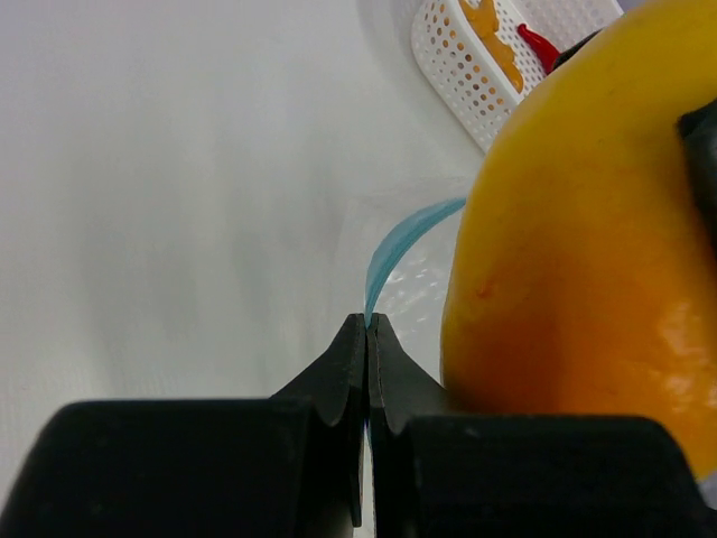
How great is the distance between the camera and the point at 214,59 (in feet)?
1.088

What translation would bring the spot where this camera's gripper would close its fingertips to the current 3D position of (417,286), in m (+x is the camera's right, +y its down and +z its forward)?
(0.042, -0.006, 0.204)

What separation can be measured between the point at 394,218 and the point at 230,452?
36.3 cm

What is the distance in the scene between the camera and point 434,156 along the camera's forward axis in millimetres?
423

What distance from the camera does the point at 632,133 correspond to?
2.85 inches

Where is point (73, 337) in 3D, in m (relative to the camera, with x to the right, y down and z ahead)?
(-0.175, 0.041, 0.260)

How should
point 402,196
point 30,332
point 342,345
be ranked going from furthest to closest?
point 402,196 > point 30,332 > point 342,345

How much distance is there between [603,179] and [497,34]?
504mm

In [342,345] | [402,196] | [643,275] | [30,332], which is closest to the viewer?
[643,275]

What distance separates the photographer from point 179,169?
1.004 ft

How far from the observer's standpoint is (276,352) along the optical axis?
12.55 inches

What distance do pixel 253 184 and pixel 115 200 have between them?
94 mm

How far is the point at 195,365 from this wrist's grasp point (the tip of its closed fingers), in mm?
187

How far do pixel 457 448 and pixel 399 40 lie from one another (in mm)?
461

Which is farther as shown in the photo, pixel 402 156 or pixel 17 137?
pixel 402 156

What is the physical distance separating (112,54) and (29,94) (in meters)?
0.059

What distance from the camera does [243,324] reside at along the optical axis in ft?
1.020

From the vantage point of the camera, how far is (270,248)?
12.96 inches

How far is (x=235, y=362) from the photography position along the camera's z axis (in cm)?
30.4

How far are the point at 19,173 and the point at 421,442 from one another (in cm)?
31.9

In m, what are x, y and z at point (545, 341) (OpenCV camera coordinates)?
(0.033, 0.013, 0.080)

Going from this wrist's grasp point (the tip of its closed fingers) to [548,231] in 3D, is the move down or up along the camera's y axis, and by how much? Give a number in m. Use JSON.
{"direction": "up", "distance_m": 0.026}

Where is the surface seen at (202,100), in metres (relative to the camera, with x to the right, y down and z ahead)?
(-0.120, -0.125, 0.322)

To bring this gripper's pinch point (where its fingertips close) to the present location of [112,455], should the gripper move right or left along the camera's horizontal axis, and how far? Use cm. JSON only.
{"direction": "left", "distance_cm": 2.0}

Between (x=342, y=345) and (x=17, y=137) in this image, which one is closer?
(x=342, y=345)

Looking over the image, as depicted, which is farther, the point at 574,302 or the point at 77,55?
the point at 77,55

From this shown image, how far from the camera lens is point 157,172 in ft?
0.979
